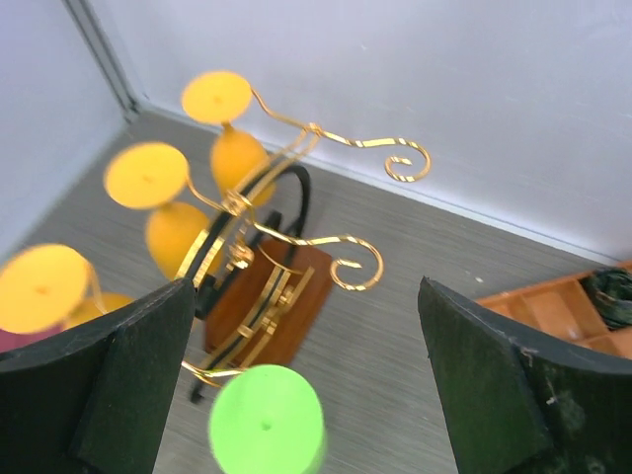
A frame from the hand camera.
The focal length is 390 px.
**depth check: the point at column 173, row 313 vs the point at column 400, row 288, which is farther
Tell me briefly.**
I'd go with the point at column 400, row 288.

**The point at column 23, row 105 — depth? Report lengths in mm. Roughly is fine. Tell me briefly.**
Roughly 621 mm from the viewpoint.

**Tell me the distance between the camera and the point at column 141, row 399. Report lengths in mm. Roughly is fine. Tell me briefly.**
I'd say 104 mm.

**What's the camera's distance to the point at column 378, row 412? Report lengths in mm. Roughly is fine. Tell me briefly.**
Somewhere near 505 mm.

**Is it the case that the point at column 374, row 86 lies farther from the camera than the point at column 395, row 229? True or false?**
False.

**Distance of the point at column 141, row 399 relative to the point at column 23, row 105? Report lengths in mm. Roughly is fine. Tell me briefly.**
It comes to 716 mm.

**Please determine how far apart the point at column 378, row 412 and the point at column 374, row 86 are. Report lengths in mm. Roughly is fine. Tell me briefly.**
About 447 mm.

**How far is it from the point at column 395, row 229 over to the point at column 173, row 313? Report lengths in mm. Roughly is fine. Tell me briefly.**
I'd say 547 mm.

